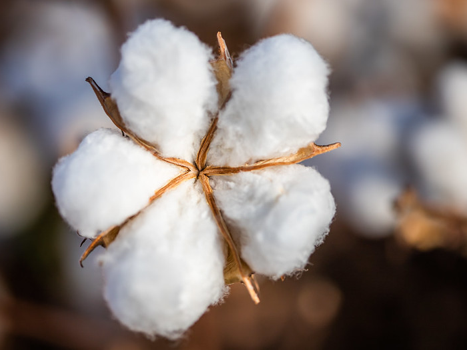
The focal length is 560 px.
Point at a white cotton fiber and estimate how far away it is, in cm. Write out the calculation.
Position in the image: (165, 265)
Endpoints: (139, 331), (197, 183)
Size in pixels = √((197 − 139)² + (331 − 183)²) = 159 px
Real size ≈ 4.0 cm
Distance from the camera = focal length × real size ÷ size in pixels = 560 × 4.0 ÷ 159 = 14.1 cm
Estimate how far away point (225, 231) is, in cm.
14.9
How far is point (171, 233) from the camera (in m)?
0.14
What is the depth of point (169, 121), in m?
0.14
